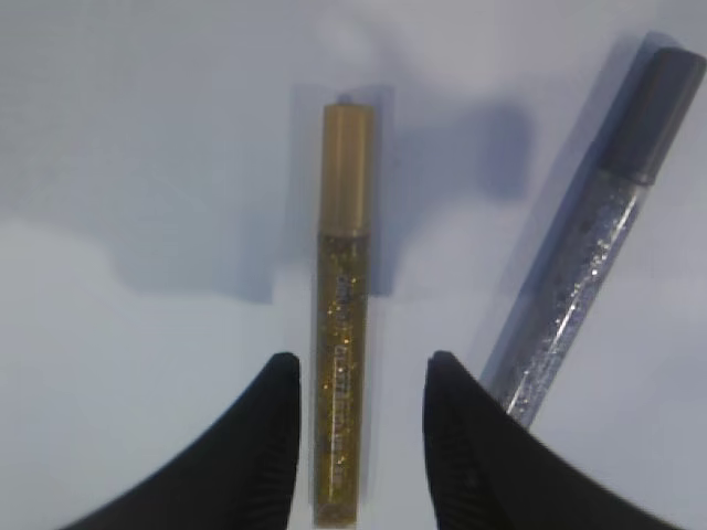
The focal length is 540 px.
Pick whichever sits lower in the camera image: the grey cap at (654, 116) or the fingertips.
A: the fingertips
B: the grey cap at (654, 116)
A
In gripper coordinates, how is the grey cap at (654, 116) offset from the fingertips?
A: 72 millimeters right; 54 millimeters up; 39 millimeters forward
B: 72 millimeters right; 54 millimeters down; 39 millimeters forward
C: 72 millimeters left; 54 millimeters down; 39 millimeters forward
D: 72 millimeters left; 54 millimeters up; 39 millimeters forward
A
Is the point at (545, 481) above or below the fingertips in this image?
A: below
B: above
A
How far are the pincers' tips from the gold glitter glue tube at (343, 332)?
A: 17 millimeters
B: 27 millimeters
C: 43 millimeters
B
